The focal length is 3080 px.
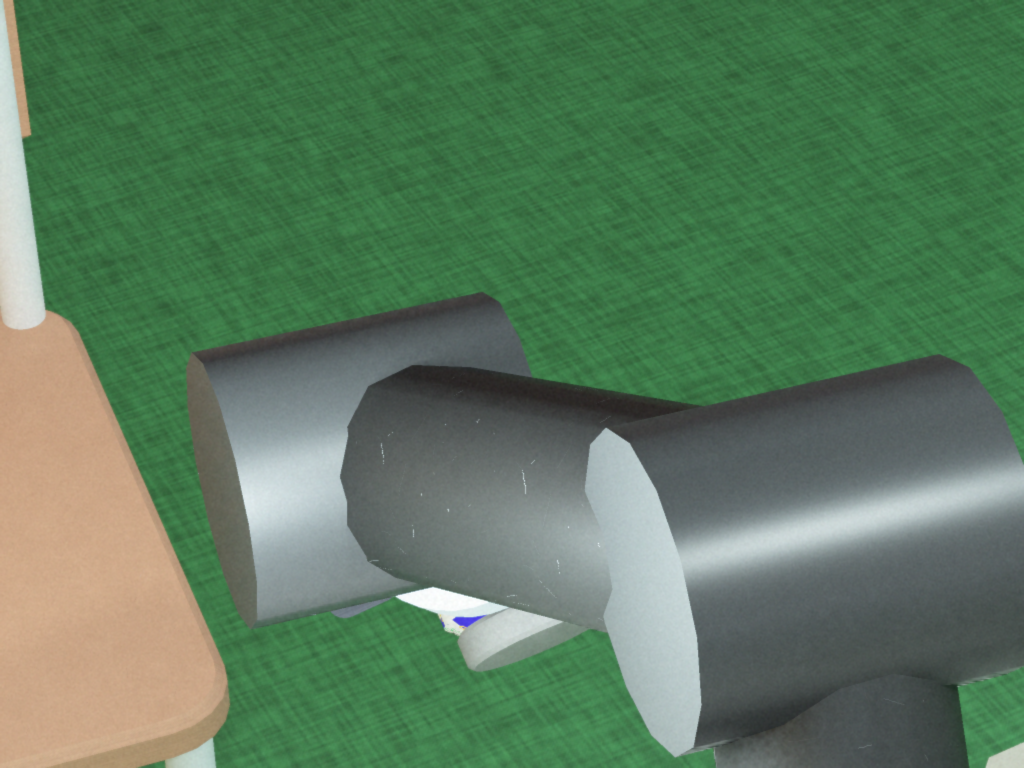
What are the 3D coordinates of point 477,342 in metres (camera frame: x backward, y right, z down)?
(-1.006, -0.011, -0.014)

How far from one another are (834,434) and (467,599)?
1.115 feet

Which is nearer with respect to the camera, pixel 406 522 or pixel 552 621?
pixel 406 522

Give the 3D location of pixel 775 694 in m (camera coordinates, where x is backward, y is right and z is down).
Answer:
(-0.831, 0.071, 0.084)

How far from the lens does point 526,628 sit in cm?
120.9

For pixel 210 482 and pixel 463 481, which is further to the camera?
pixel 210 482

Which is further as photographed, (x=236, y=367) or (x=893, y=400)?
(x=236, y=367)

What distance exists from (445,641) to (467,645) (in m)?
1.194

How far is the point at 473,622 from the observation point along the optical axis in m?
1.223

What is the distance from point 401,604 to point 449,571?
1.501 metres

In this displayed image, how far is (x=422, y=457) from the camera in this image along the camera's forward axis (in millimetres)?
953

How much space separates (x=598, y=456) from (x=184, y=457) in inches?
69.18

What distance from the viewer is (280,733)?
2.338 m

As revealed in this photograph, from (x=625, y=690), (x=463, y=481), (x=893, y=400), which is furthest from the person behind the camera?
(x=625, y=690)

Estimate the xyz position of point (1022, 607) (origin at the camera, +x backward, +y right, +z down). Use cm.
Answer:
(-84.2, 14.0, 6.1)

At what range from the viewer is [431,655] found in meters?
2.403

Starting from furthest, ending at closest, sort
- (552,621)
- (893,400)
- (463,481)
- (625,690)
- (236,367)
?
1. (625,690)
2. (552,621)
3. (236,367)
4. (463,481)
5. (893,400)

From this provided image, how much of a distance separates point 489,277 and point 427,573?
1836mm

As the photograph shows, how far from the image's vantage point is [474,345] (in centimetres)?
100.5

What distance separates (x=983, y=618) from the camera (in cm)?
84.0

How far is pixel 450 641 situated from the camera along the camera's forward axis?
2416 mm

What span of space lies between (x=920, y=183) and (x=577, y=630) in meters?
1.717

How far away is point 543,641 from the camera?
1241mm
